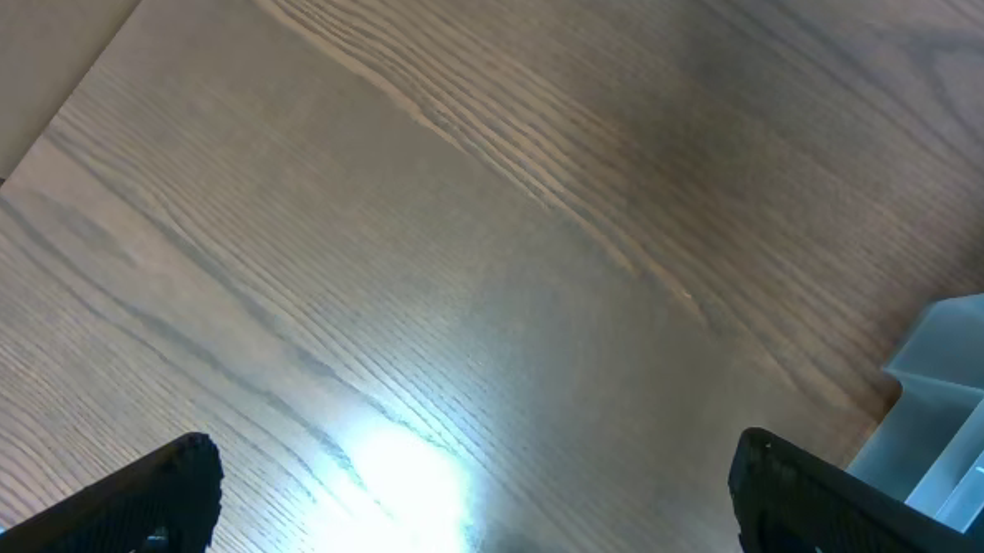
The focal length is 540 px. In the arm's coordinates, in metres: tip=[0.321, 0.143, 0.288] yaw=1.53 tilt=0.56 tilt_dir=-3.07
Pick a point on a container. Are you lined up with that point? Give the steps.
Container: at (941, 404)
Spot straight below the gripper: (490, 356)
Offset right in the image ≈ 0.283 m
Offset up in the image ≈ -0.024 m
Image right, in the arm's axes = (cos(yaw), sin(yaw)) = (cos(1.53), sin(1.53)) = (0.041, 0.999)
Image up, in the arm's axes = (-sin(yaw), cos(yaw)) = (-0.999, 0.041)
Move = offset right × image right + offset up × image up = 0.283 × (0.041, 0.999) + (-0.024) × (-0.999, 0.041) = (0.036, 0.282) m
New position = tip + move = (0.321, 0.143) + (0.036, 0.282) = (0.357, 0.425) m
Distance to move = √(0.036² + 0.282²) = 0.284 m
Lined up (within 0.02 m)? 0.284 ≥ 0.02, so no
